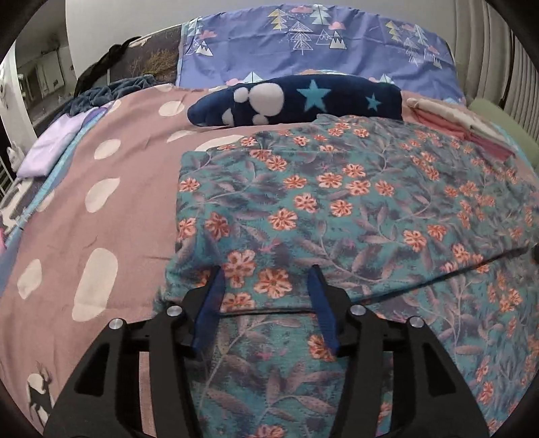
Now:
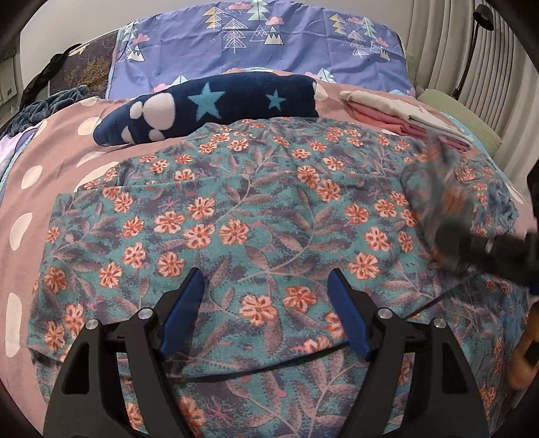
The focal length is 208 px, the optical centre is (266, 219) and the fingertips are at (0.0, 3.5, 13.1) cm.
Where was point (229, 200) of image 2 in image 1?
[374, 168]
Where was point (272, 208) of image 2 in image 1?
[404, 177]
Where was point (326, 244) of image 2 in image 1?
[440, 204]
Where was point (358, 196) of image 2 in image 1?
[449, 181]
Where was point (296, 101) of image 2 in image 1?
[388, 105]
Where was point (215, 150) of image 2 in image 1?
[343, 134]
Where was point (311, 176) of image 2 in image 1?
[421, 161]
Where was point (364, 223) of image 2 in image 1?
[456, 197]
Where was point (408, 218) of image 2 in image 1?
[480, 199]
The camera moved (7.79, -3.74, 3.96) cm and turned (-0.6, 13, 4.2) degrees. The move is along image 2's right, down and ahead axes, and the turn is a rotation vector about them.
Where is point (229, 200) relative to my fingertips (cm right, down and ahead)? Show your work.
Same point in image 1: (374, 168)
Lens distortion: too large to triangulate
Depth by eye ≈ 14.1 cm
Right of the camera = (x − centre x) × depth / focal length = (229 − 266) × 14.1 / 208 = -2.5 cm
Down from the camera = (y − centre y) × depth / focal length = (200 − 219) × 14.1 / 208 = -1.3 cm
Offset = (right, down, depth) − fingertips = (-2.5, -1.3, 14.1) − (0.0, 3.5, 13.1) = (-2.5, -4.8, 1.0) cm
Between the fingers? no
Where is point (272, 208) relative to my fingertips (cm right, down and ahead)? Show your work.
Same point in image 1: (404, 177)
Lens distortion: too large to triangulate
Depth by eye ≈ 13.8 cm
Right of the camera = (x − centre x) × depth / focal length = (272 − 266) × 13.8 / 208 = 0.4 cm
Down from the camera = (y − centre y) × depth / focal length = (208 − 219) × 13.8 / 208 = -0.7 cm
Offset = (right, down, depth) − fingertips = (0.4, -0.7, 13.8) − (0.0, 3.5, 13.1) = (0.4, -4.2, 0.7) cm
Between the fingers? no
